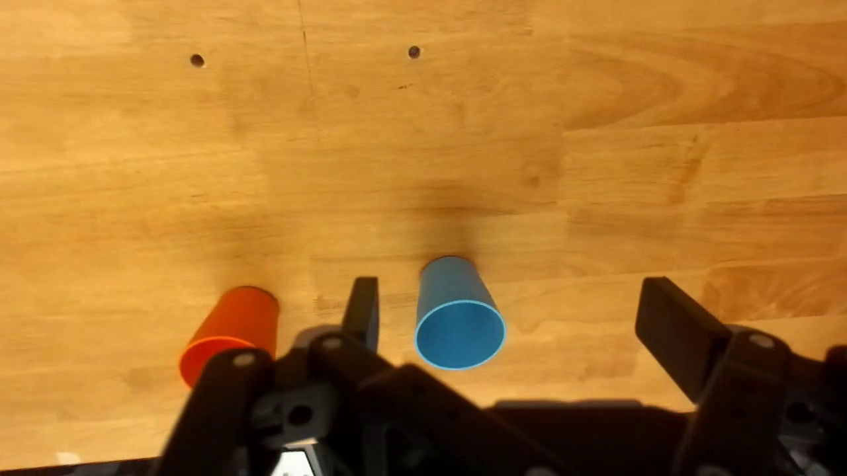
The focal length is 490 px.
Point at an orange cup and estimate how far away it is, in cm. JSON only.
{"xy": [238, 320], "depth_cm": 41.4}
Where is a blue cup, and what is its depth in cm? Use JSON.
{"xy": [455, 284], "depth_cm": 40.6}
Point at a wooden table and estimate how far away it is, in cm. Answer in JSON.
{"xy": [430, 146], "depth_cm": 40.6}
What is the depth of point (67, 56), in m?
0.352
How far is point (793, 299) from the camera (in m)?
0.522
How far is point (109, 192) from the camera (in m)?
0.407
